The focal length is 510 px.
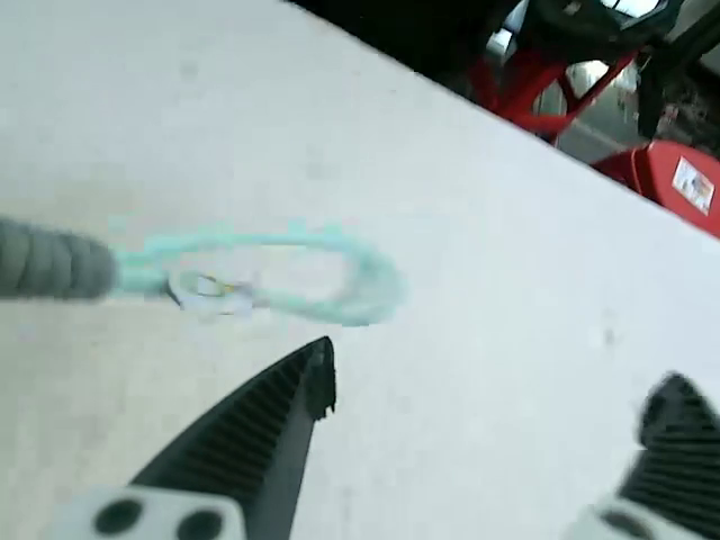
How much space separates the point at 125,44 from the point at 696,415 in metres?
0.363

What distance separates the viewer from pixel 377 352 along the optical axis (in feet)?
1.008

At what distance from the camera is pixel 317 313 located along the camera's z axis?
0.303m

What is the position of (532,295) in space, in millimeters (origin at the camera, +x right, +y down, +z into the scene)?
(117, 18, 368)

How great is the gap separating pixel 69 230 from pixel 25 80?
0.332 ft

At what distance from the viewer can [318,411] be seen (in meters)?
0.123

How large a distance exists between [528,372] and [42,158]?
32.1 centimetres

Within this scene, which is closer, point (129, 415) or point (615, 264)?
point (129, 415)

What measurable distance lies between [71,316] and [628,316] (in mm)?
377

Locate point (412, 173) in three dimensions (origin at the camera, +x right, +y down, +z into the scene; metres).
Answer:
(0.030, -0.071, 0.371)

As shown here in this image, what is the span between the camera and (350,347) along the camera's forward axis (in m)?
0.303

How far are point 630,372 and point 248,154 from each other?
314 millimetres

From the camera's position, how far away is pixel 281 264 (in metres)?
0.307

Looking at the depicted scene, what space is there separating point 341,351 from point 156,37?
0.241 m

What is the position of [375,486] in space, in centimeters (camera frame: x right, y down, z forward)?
(0.2, 11.8, 27.8)

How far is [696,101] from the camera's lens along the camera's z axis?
1956 mm

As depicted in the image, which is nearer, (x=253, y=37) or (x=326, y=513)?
(x=326, y=513)

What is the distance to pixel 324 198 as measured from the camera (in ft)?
1.104

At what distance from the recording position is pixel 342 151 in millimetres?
357

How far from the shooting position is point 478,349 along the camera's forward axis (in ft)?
1.098

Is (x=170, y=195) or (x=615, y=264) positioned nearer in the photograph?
(x=170, y=195)
